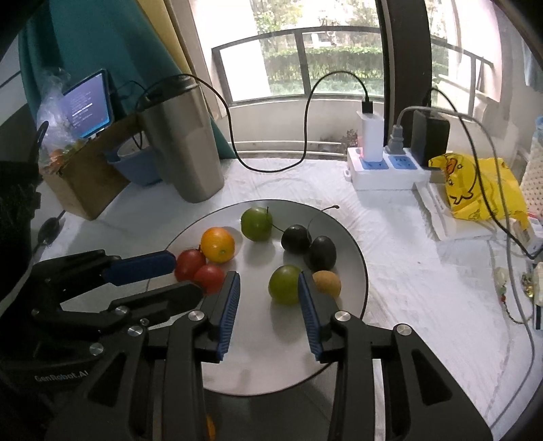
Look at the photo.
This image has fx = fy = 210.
Can you tell me whether the desk at 407,244 or the green fruit at 285,283 is closer to the camera?
[A] the green fruit
[B] the desk
A
What is the distance between the camera and the round grey plate at 356,258?
[A] 3.2 cm
[B] 14.3 cm
[C] 6.8 cm
[D] 29.9 cm
B
How much depth separates pixel 284,333 from pixel 151,225?
[A] 13.3 cm
[B] 22.4 cm
A
Straight-line distance, pixel 367,198 to the round grey plate at 356,258?
[A] 11.3 cm
[B] 7.3 cm
A
Depth difference? pixel 134,170 vs. pixel 367,198.
[A] 3.9 cm
[B] 15.3 cm
[C] 7.7 cm
C
Next: pixel 309,371 or pixel 229,86, which is closer to the camera?
[A] pixel 229,86
[B] pixel 309,371
B
How far away does pixel 334,202 sit from the point where this was shot?
[A] 36.0 cm
[B] 23.4 cm
B
